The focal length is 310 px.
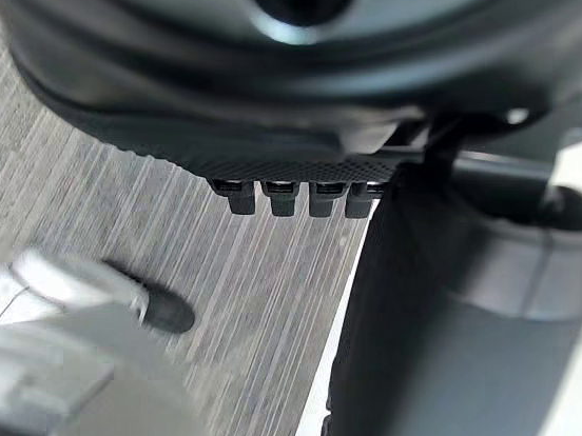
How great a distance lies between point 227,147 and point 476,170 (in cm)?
4.6

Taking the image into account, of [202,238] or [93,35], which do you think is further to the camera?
[202,238]

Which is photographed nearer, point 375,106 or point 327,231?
point 375,106

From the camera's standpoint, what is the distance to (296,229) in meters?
0.665

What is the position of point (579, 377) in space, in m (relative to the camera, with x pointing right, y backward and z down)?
(0.289, -0.297, 0.160)

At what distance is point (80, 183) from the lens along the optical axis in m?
0.529

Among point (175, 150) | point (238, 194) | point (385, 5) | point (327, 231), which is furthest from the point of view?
point (327, 231)

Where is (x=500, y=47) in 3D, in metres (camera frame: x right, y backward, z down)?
(0.026, -0.040, -0.021)

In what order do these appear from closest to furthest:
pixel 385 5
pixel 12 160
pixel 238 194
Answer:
1. pixel 385 5
2. pixel 238 194
3. pixel 12 160

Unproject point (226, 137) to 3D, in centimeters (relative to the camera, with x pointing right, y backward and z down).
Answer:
(-1.2, -6.2, -1.5)

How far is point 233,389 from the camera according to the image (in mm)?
589

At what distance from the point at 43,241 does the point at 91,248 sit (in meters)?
0.066

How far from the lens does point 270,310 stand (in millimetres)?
630

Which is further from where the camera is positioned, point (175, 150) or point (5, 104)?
point (5, 104)

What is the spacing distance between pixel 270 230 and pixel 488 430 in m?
0.601

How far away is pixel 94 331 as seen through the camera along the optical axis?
0.094 meters

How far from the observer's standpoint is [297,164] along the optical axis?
0.076m

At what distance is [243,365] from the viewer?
0.600 m

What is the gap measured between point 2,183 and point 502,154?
65.2 cm

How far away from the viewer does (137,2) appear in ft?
0.140

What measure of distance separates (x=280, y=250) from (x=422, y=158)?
59.3 centimetres

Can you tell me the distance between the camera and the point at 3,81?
505 millimetres
